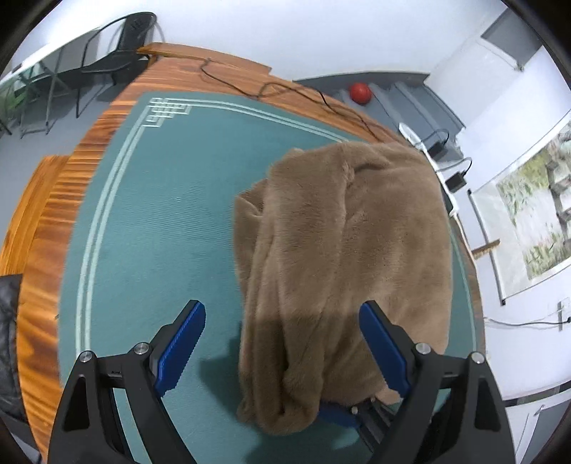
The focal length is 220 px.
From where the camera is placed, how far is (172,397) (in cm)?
13.9

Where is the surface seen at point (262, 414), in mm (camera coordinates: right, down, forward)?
(-14, 140, 137)

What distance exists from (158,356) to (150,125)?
31.1 centimetres

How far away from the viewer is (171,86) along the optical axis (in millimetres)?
294

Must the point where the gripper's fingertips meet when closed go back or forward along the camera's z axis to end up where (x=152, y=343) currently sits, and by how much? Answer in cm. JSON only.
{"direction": "back", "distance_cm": 6.0}

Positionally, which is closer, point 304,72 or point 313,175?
point 313,175

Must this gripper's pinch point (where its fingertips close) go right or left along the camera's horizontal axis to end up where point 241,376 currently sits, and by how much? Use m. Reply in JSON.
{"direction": "left", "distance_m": 0.033}

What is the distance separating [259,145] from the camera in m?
0.298

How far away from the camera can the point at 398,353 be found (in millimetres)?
67

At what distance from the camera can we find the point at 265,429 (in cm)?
13.6

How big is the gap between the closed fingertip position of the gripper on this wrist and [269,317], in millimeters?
28

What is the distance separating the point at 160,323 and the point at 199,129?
0.258 m

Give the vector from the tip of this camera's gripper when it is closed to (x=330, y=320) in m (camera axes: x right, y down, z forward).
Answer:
(0.035, 0.019, 0.010)

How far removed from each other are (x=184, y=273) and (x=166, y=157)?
15.0 centimetres

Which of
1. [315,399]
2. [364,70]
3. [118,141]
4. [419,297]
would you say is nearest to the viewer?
[315,399]

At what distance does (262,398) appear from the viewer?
0.457ft

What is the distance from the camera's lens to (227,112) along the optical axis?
30.5 cm

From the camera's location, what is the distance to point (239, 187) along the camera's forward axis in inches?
9.98

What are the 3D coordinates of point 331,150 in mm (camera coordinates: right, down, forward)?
(43, -80, 173)

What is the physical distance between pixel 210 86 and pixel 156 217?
309 mm

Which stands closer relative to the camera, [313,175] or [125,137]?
[313,175]

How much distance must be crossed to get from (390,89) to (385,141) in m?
1.704

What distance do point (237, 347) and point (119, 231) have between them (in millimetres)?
164

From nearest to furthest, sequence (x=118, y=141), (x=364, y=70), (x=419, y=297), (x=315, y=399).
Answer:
(x=315, y=399) < (x=419, y=297) < (x=118, y=141) < (x=364, y=70)

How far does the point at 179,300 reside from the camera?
17.9 cm

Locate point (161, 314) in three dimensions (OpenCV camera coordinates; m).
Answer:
(-0.106, 0.065, 0.167)

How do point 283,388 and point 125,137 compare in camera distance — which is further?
point 125,137
